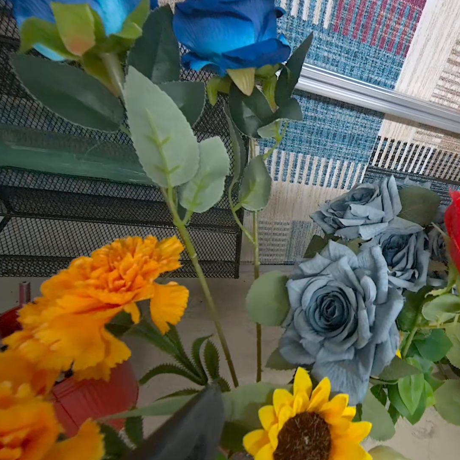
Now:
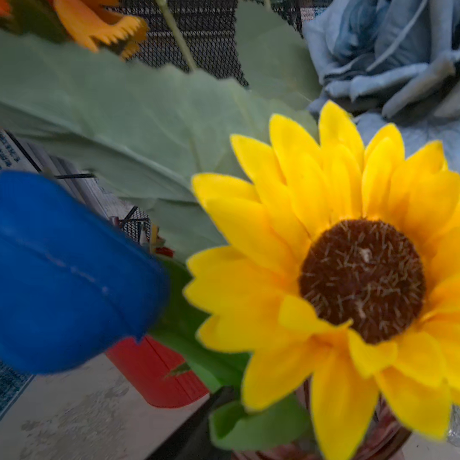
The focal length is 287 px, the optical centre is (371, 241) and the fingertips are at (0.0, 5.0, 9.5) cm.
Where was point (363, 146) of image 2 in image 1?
[312, 389]
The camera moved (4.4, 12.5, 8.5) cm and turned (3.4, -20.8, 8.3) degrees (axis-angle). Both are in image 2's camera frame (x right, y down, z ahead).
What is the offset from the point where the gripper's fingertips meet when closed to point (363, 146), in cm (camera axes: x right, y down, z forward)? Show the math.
In image 1: (312, 389)
Lens distortion: small, but non-square pixels can throw off triangulation
Depth by eye ≈ 8.4 cm
Right of the camera ≈ -0.3 cm
Down from the camera ≈ -2.6 cm
From the fingertips = (right, down, depth) - fingertips = (-0.3, -2.6, 8.4) - (0.0, 5.0, 9.5) = (-0.3, -7.6, -1.1) cm
Between the fingers? no
